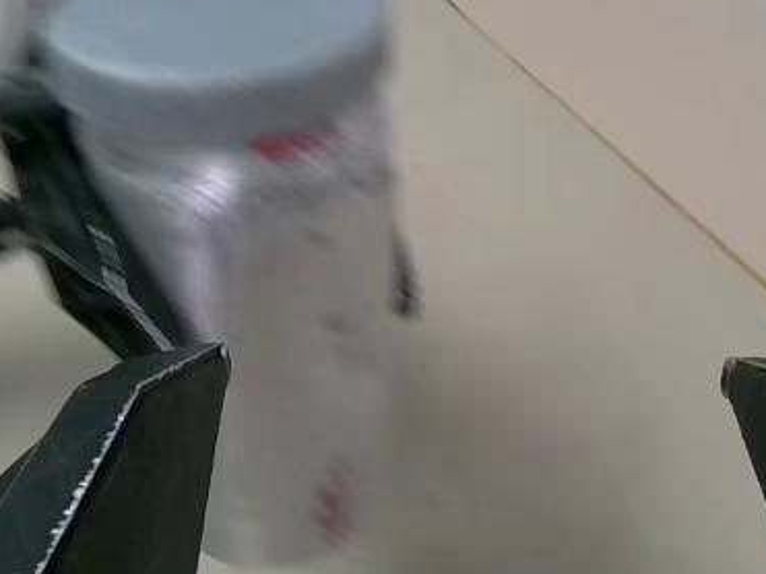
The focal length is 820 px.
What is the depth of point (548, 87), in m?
0.521
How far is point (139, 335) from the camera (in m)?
0.136
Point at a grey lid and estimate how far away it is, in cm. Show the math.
Pixel: (221, 44)
Edge pixels: (51, 71), (383, 16)
Size in the image = √((383 - 51)² + (71 - 16)²) = 337 px
Real size ≈ 5.0 cm
Distance from the camera = focal length × real size / size in the image = 820 × 5.0 / 337 = 12.2 cm
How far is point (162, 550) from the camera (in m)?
0.079
